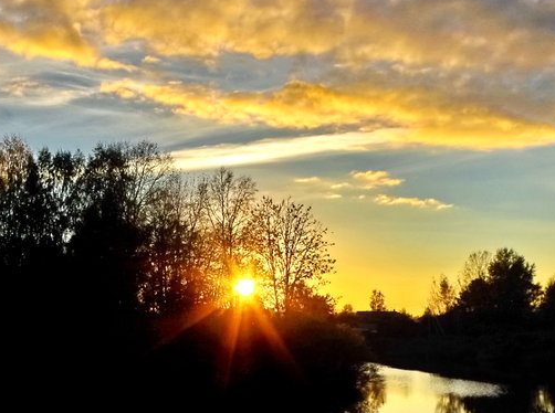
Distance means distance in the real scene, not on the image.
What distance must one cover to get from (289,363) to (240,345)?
11.2 ft

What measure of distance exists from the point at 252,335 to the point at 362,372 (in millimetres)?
11070

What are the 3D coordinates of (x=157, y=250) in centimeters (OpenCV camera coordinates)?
(-684, 251, 4688)

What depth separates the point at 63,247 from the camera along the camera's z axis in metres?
44.6

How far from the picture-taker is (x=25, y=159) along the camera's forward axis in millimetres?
51379

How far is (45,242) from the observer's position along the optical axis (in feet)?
146

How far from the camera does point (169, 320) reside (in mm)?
43176

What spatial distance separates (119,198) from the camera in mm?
50184

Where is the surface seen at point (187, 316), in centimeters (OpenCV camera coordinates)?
(-484, 591, 4415)

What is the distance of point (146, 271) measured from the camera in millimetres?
44962

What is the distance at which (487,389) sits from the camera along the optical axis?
49598 millimetres

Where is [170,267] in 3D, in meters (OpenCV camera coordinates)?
(-6.15, 3.55, 47.41)

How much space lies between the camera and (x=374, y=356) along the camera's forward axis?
179ft

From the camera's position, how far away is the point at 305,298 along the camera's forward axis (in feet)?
189

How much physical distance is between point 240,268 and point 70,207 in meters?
12.8

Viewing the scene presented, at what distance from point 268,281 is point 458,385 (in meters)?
14.8
